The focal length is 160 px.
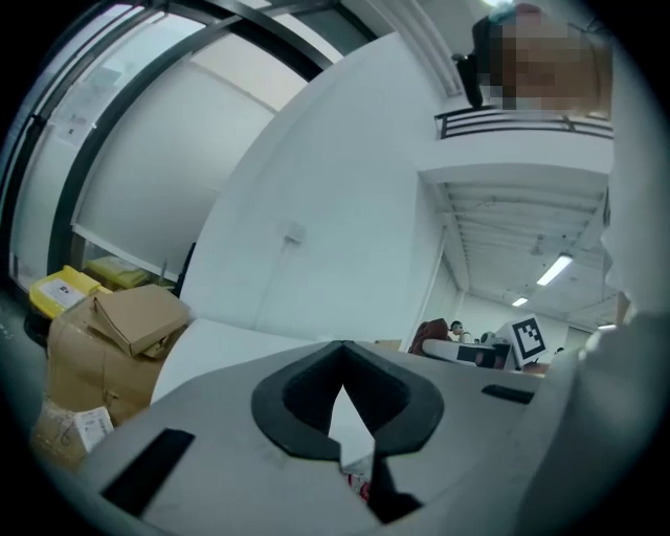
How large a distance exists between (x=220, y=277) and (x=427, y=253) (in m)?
1.98

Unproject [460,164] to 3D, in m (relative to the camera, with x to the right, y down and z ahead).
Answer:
(1.040, -0.858, 1.001)

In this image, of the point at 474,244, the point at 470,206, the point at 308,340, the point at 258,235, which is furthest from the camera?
the point at 474,244

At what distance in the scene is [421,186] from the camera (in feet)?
4.48

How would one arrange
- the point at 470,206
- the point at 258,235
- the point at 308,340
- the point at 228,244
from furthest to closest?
the point at 470,206, the point at 308,340, the point at 258,235, the point at 228,244

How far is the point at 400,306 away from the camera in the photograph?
154.5 centimetres

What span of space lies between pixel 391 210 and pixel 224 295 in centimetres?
115.9

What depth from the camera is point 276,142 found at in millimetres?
556

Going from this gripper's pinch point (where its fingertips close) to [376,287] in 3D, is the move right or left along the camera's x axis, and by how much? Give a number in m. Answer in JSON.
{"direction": "right", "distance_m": 0.293}

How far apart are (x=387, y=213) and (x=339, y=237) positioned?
1.578ft

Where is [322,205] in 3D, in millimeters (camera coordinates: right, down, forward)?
(-72, -305, 769)

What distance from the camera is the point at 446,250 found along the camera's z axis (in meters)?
2.60

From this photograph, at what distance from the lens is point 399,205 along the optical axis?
1177 millimetres

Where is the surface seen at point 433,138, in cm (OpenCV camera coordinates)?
(117.7, -155.2, 143.3)

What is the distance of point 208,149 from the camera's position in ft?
1.95

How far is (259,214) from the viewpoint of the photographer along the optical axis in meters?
0.59

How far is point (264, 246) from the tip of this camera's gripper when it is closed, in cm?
63.2

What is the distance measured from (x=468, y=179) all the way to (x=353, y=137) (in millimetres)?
1118

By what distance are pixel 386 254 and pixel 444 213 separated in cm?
123.9

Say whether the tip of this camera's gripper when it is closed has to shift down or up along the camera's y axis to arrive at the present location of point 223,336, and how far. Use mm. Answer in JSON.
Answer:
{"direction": "down", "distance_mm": 208}

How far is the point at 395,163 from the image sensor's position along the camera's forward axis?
104.9 centimetres

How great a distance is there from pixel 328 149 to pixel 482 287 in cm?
567.3

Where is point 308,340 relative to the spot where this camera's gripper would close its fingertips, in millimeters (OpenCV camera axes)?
(-171, 371, 728)

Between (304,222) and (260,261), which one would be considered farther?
(304,222)

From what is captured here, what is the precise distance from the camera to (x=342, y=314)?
1012 mm

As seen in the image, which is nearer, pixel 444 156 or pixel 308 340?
pixel 308 340

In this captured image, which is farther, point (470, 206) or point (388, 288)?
point (470, 206)
